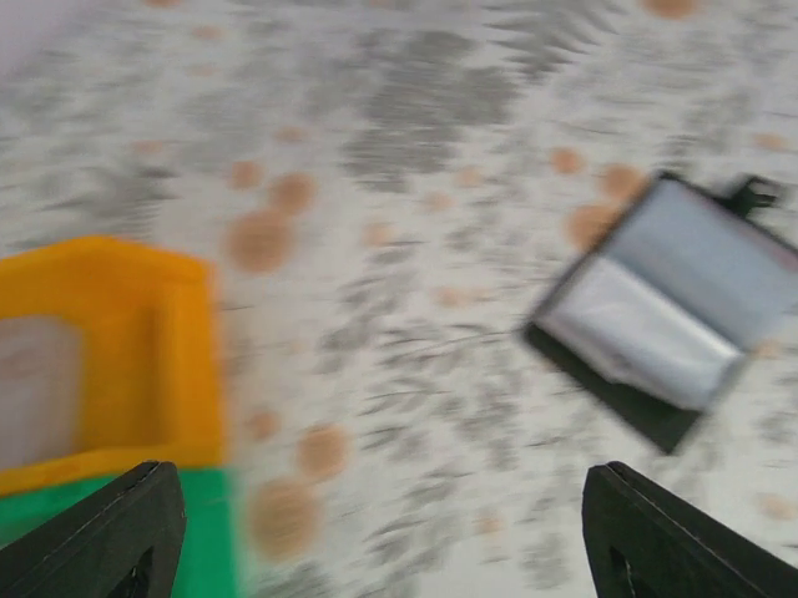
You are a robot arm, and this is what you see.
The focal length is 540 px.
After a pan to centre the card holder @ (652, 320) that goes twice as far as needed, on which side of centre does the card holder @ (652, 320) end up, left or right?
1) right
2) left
2
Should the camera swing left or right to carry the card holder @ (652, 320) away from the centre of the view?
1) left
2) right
1
